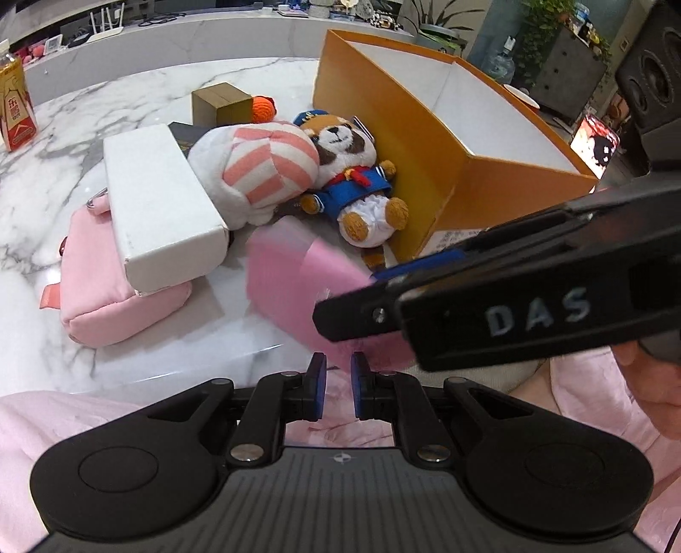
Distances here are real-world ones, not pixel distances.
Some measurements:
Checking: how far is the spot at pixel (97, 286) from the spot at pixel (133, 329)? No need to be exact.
I'd say 4 centimetres.
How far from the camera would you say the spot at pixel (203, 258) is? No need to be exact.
It's 15 centimetres away.
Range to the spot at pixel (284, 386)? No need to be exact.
Maybe 9 centimetres.
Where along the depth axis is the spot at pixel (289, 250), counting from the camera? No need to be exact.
Roughly 15 centimetres.
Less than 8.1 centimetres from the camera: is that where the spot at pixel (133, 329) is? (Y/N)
N
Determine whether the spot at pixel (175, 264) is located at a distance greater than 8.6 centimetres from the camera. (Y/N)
Y
